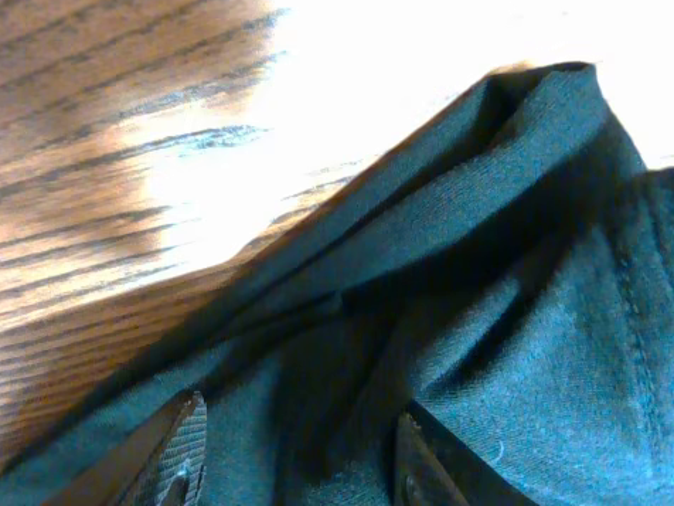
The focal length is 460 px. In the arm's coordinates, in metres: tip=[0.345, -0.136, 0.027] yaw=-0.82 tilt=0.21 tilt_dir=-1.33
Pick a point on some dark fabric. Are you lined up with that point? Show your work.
Dark fabric: pixel (510, 288)
Spot straight below the gripper: (273, 313)
Gap right in the picture ≈ 0.055 m
Gap up in the picture ≈ 0.015 m
Picture right, in the arm's axes = (cos(yaw), sin(yaw)) = (cos(-0.82), sin(-0.82)) = (0.682, -0.731)
Picture up, in the arm's axes = (-sin(yaw), cos(yaw)) = (0.731, 0.682)
Move = gap right × picture right + gap up × picture up = 0.055 × (0.682, -0.731) + 0.015 × (0.731, 0.682) = (0.048, -0.030) m
Goal = tip + move = (0.345, -0.136) + (0.048, -0.030) = (0.393, -0.166) m
Length of the move = √(0.048² + (-0.030)²) = 0.057 m
Lined up (within 0.02 m)? 0.057 ≥ 0.02, so no
